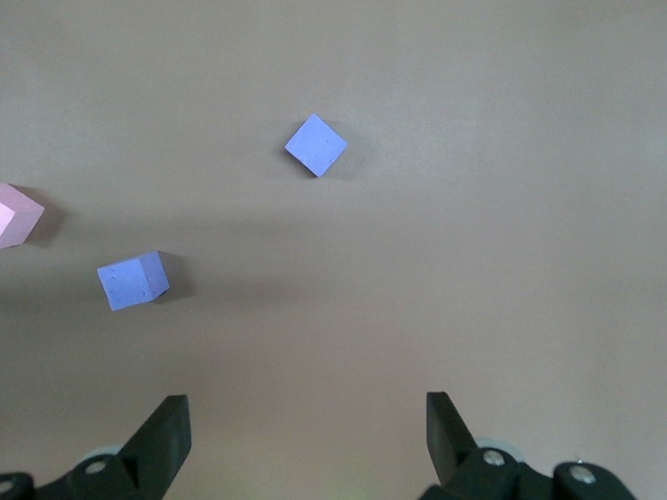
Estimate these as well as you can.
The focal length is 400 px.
* **the light blue block at (316, 145) vertical misalignment, end effector frame:** Up 0.156 m.
* **the light blue block at (316, 145) range from camera:** 0.528 m.
